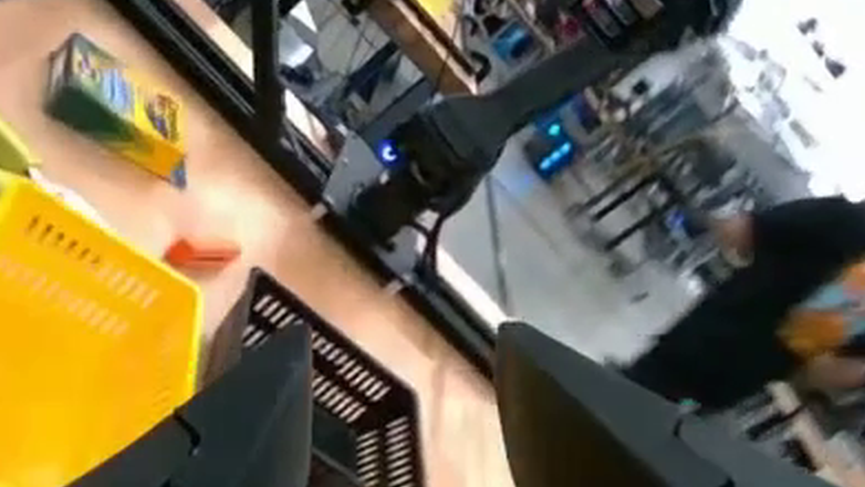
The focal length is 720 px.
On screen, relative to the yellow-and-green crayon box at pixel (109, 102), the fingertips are lower.
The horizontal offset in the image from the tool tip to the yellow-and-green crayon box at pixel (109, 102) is 17.0 cm to the left.
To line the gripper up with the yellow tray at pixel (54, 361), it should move 15.4 cm to the left and 12.9 cm down.
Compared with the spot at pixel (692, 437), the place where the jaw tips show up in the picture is higher.
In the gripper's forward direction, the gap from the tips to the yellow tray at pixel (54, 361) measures 21.4 cm.
